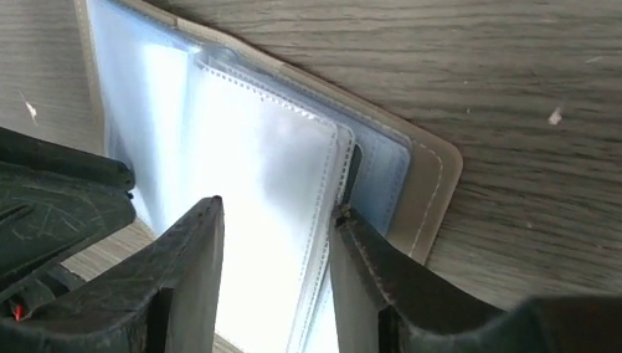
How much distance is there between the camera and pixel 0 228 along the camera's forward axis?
0.18 m

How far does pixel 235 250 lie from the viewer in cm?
19.1

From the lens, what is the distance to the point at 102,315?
0.07 m

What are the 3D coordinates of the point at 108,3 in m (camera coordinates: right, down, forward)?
(-0.075, -0.064, 0.192)

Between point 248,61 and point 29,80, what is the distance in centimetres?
17.5

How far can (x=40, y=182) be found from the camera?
7.19 inches

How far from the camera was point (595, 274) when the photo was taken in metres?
0.12

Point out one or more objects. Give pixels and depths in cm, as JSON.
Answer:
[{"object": "topmost sleeves", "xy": [274, 211], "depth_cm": 17.1}]

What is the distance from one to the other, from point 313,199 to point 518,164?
0.06m

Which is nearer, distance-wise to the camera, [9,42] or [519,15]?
[519,15]

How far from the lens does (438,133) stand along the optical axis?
13.0 centimetres

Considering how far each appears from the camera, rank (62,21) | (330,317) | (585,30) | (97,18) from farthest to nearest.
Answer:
(62,21) > (97,18) > (330,317) > (585,30)

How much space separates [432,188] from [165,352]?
0.08m

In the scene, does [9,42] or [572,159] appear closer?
[572,159]

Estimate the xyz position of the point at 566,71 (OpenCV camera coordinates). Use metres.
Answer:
(0.051, -0.021, 0.107)

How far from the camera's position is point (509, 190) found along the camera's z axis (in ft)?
0.41

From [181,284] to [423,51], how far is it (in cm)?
7.6

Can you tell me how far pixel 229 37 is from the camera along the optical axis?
16.4 cm
